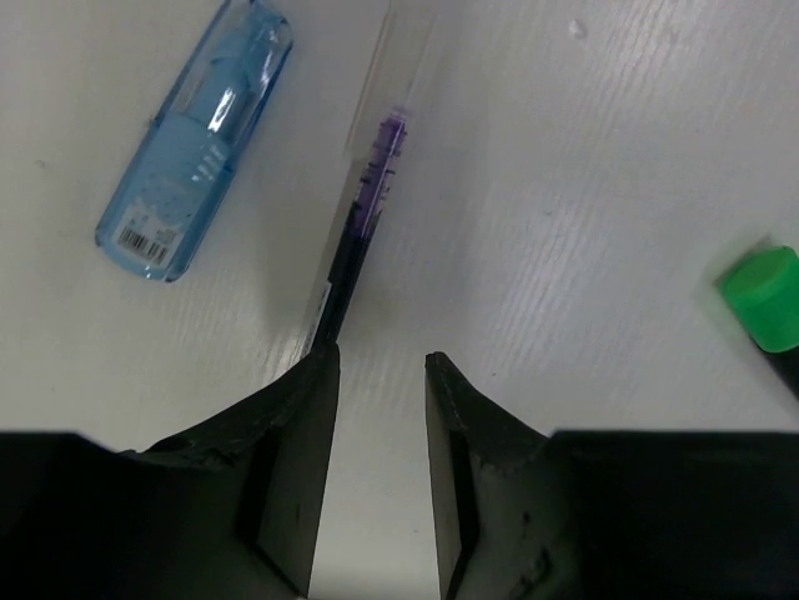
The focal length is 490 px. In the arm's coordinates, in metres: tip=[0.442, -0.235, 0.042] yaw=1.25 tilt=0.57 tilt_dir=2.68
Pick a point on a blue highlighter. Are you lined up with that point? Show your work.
Blue highlighter: at (156, 219)
Going straight down, the gripper lands at: (376, 330)
Gap right in the image ≈ -0.062 m
Gap up in the image ≈ 0.041 m
Image right, in the arm's axes = (cos(yaw), sin(yaw)) = (cos(1.25), sin(1.25)) = (0.315, 0.949)
Image up, in the arm's axes = (-sin(yaw), cos(yaw)) = (-0.949, 0.315)
Move = gap right * image right + gap up * image up = -0.062 * (0.315, 0.949) + 0.041 * (-0.949, 0.315) = (-0.058, -0.046) m
Goal = tip + move = (0.442, -0.235) + (-0.058, -0.046) = (0.384, -0.281) m
Distance to move = sqrt((-0.058)^2 + (-0.046)^2) = 0.074 m
Lined up (within 0.02 m)? 0.074 >= 0.02, so no
